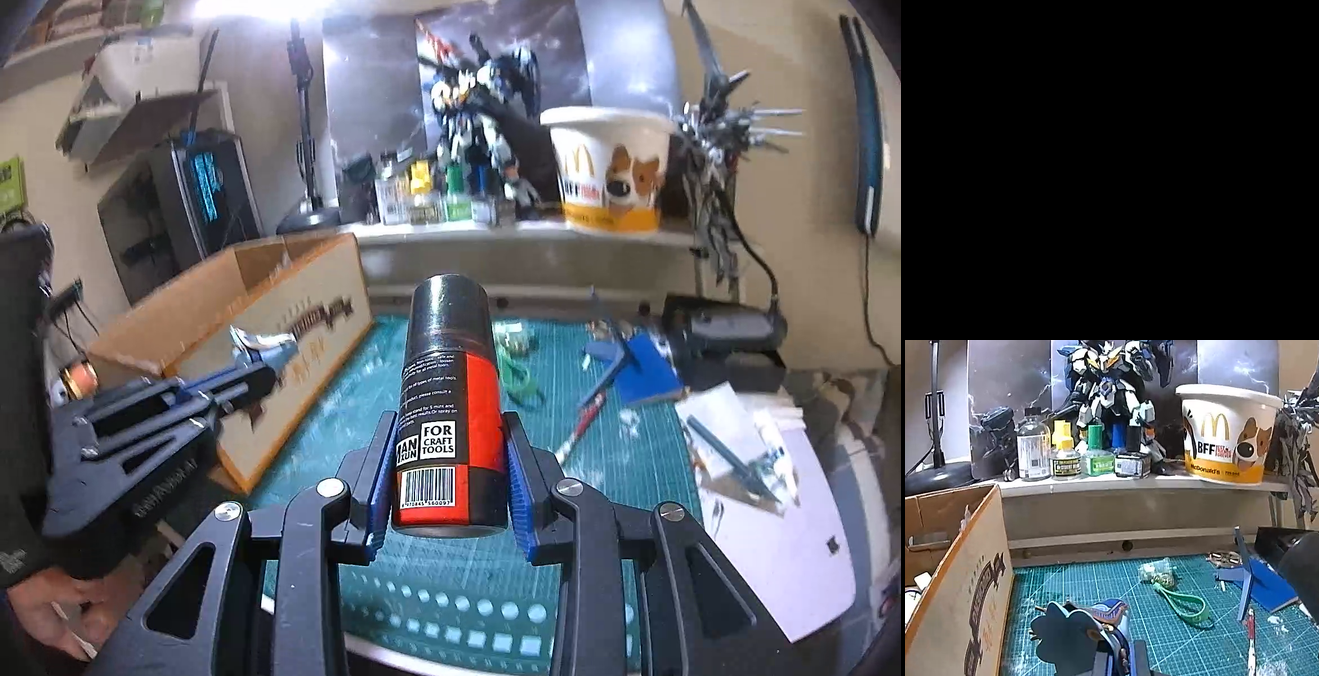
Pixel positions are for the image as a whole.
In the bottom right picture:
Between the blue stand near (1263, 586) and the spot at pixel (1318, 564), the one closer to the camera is the spot at pixel (1318, 564).
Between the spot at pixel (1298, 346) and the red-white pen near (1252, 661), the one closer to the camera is the red-white pen near (1252, 661).
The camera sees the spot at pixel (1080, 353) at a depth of 444 millimetres.
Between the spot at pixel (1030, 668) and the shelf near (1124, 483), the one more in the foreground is the spot at pixel (1030, 668).
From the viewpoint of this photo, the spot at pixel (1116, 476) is 447 millimetres away.
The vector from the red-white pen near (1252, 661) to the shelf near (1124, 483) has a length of 294 millimetres.
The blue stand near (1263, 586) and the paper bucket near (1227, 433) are 234 millimetres apart.
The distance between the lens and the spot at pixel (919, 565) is 408 millimetres.
